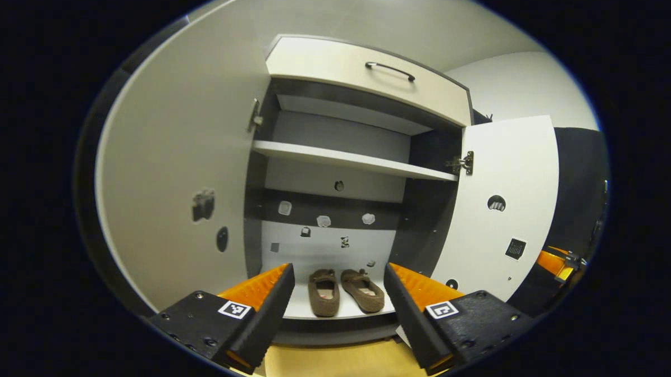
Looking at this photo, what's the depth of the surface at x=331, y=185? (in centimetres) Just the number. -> 56.7
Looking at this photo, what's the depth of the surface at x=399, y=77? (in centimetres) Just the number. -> 31.1
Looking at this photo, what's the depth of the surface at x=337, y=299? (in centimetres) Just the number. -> 33.9
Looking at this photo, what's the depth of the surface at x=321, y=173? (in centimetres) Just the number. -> 55.6
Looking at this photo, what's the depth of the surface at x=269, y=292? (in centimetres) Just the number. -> 9.3
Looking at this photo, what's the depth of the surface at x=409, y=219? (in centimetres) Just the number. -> 55.2
